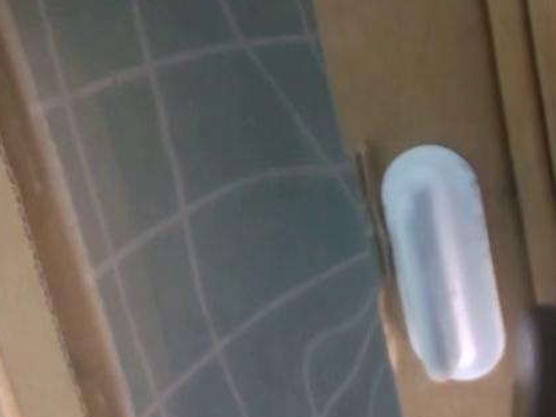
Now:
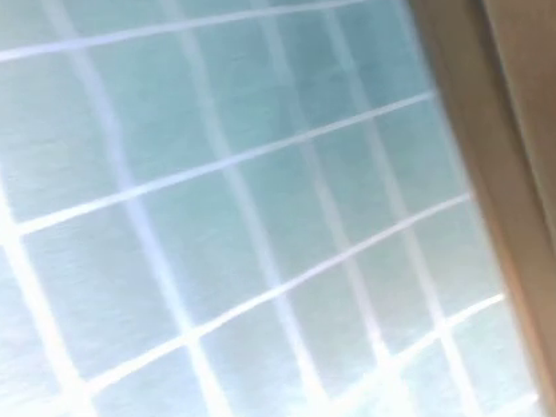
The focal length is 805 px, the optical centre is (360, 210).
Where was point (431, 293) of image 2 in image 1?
out of view
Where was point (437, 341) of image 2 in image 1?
out of view
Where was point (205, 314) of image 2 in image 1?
out of view
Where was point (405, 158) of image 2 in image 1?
out of view
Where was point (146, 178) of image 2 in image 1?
out of view
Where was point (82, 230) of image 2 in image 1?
out of view
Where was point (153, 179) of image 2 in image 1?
out of view
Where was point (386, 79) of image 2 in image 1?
out of view
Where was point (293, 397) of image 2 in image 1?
out of view
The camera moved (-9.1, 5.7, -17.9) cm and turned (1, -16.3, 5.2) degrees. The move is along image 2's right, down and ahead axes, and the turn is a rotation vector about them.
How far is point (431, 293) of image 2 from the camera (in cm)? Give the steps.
Same point in image 1: out of view, so can't triangulate
Depth by eye: about 34.7 cm
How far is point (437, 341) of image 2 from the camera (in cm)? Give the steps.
Same point in image 1: out of view, so can't triangulate
Depth by eye: about 34.3 cm
